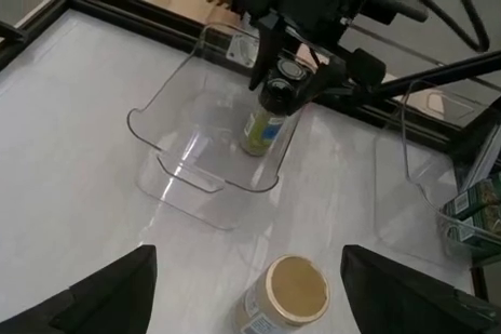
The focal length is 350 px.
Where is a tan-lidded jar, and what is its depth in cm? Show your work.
Position in the image: (284, 302)
Edge pixels: (257, 281), (302, 326)
Size in the image = sqrt((302 - 257)^2 + (326 - 281)^2) = 64 px
True size ≈ 5.1 cm
Depth = focal length * true size / size in the image = 350 * 5.1 / 64 = 27.9 cm
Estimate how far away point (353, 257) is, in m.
0.10
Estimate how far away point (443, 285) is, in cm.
7.6
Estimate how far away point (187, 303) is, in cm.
37.8
